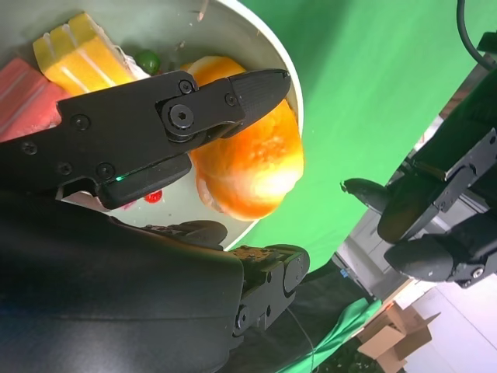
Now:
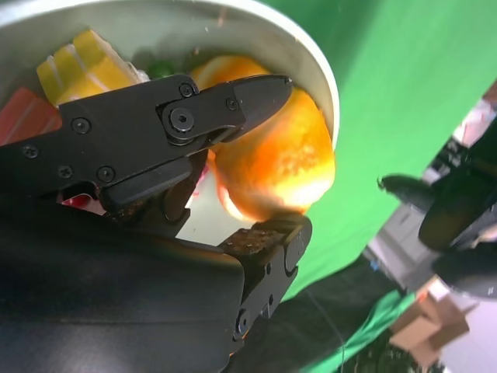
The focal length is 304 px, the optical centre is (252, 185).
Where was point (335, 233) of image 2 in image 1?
[306, 235]
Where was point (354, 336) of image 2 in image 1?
[324, 341]
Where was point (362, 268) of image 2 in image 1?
[332, 275]
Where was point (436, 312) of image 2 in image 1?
[401, 320]
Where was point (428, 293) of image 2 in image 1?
[394, 301]
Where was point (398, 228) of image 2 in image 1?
[367, 240]
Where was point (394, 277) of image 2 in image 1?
[362, 286]
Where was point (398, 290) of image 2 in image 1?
[366, 297]
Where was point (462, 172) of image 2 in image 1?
[410, 168]
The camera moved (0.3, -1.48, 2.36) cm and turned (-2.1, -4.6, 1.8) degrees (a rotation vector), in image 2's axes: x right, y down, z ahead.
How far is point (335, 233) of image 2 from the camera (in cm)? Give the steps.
Same point in image 1: (306, 235)
Lens distortion: small
Corrected for the turn = (306, 235) rotated by (2.1, 4.6, -1.8) degrees = (333, 222)
Disparity in y = 222 - 233 = -11 px
Pixels from centre = 222 - 185 = 37 px
Depth = (focal length * move down - pixels from centre * move ahead) / disparity = (304 * (-1.48) - 37 * 2.36) / (-11) = (-449.92 - 87.32) / (-11) = -537.24 / (-11) = 48.8 cm
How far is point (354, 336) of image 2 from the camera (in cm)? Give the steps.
Same point in image 1: (324, 341)
Lens distortion: small
Corrected for the turn = (324, 341) rotated by (2.1, 4.6, -1.8) degrees = (354, 328)
Disparity in y = 328 - 336 = -8 px, too small to triangulate
Estimated depth: about 94.3 cm
